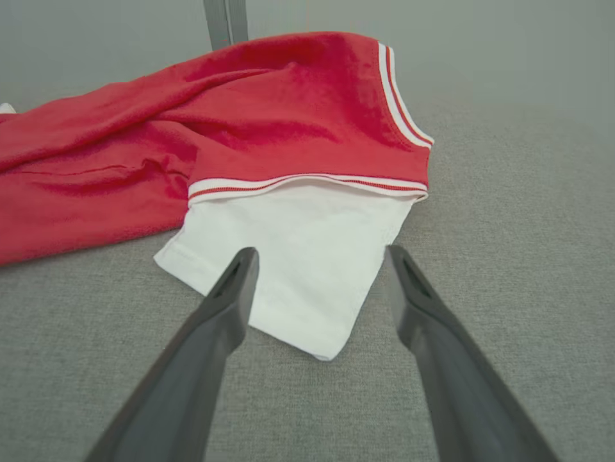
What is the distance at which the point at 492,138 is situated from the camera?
1.072ft

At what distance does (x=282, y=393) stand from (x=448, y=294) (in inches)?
4.77

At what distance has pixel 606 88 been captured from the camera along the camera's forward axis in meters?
0.64

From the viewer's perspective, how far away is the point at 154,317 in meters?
0.18

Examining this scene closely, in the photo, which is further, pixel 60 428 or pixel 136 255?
pixel 136 255

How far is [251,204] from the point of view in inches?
8.38

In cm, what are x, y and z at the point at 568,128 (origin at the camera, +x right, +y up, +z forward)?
(30.6, 12.0, 35.9)

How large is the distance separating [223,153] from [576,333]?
26.6cm

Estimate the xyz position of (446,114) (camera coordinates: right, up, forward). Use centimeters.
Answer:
(15.8, 13.2, 35.4)

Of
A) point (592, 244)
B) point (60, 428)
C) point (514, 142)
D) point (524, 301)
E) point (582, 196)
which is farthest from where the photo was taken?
point (514, 142)

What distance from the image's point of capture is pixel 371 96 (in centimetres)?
27.6

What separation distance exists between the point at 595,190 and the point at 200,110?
1.199 ft

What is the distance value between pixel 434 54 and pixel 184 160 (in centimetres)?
58.3

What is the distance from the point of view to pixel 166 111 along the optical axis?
26.9cm

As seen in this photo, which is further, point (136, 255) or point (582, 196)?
point (582, 196)

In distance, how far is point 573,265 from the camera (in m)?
0.23

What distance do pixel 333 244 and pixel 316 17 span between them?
1.802ft

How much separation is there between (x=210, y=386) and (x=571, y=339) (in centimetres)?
22.7

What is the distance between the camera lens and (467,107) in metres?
0.37

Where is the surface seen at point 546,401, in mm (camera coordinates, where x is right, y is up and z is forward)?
(133, -95, 171)

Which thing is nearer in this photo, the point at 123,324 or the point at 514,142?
the point at 123,324

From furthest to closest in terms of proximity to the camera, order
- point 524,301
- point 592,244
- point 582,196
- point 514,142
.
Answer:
point 514,142
point 582,196
point 592,244
point 524,301

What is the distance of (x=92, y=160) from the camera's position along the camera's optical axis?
9.32 inches
